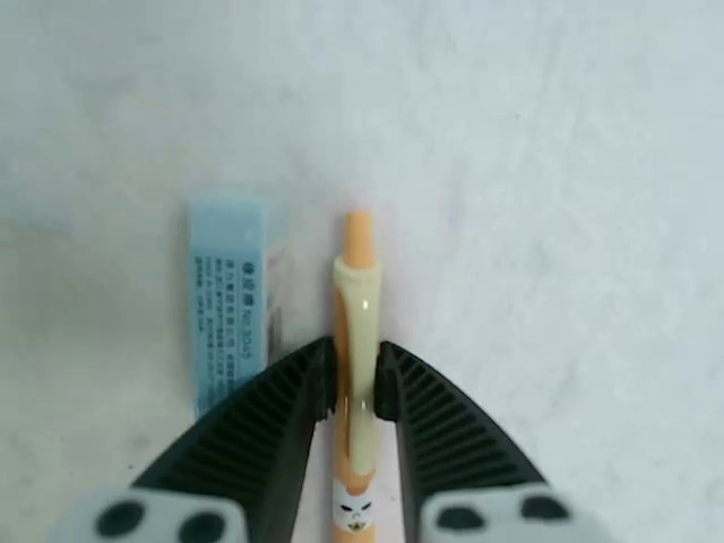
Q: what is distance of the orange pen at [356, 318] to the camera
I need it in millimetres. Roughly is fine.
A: 131
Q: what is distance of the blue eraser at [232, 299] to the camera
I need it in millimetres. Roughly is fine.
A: 120
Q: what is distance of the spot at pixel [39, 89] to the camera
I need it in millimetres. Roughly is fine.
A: 120
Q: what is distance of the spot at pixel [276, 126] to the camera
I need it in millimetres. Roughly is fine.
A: 121
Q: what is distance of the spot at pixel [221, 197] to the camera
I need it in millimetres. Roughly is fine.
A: 125
